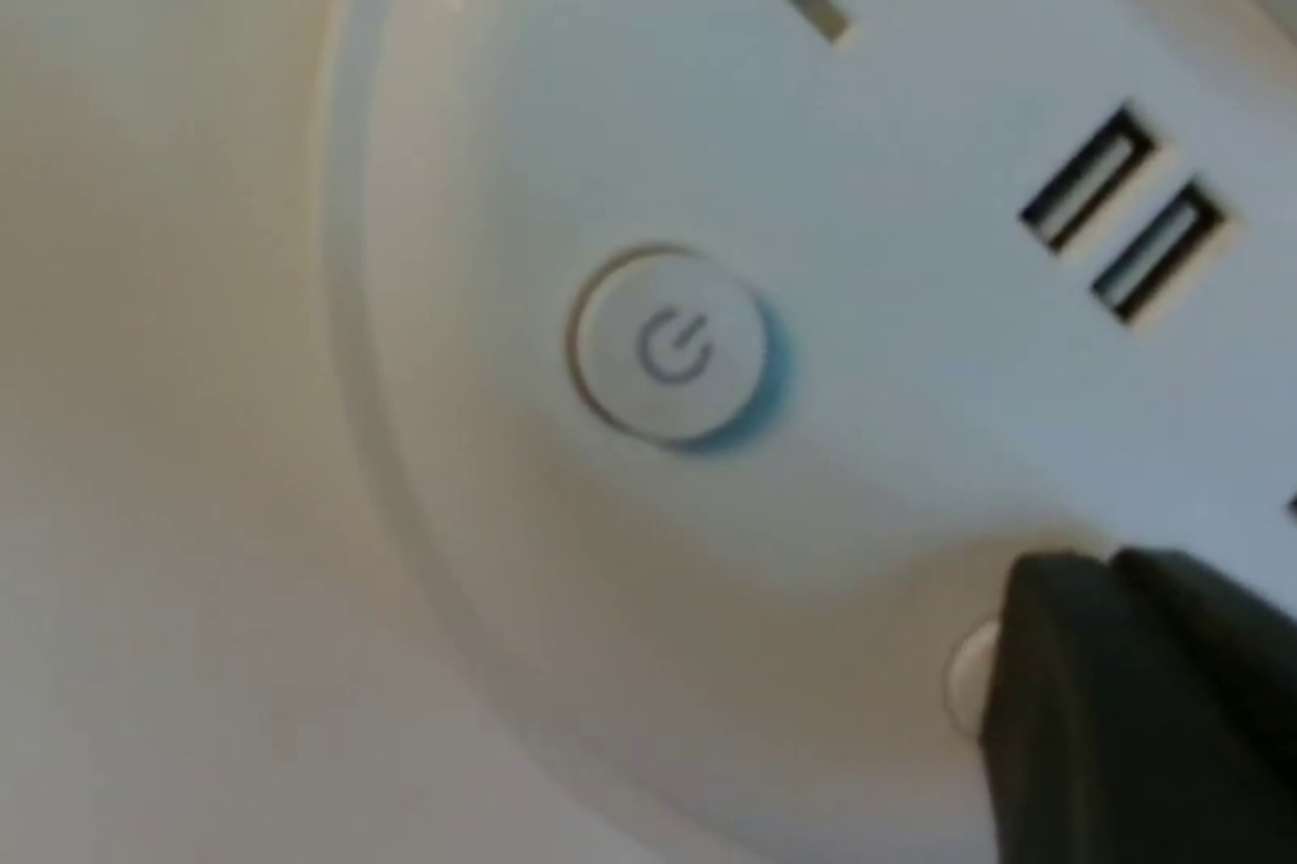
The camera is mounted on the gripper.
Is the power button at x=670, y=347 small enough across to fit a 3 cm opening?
yes

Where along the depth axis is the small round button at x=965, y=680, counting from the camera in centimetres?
11.7

